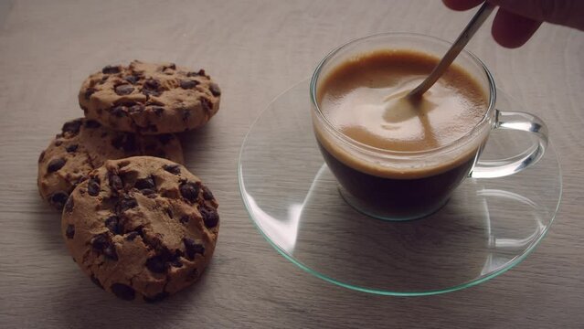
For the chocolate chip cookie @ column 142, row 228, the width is 0.06 metres.
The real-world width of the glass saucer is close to 0.13 metres.
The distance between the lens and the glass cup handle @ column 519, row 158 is 0.39 metres.
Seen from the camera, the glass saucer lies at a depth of 0.38 metres.
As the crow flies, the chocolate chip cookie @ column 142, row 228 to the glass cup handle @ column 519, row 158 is 0.17 metres.
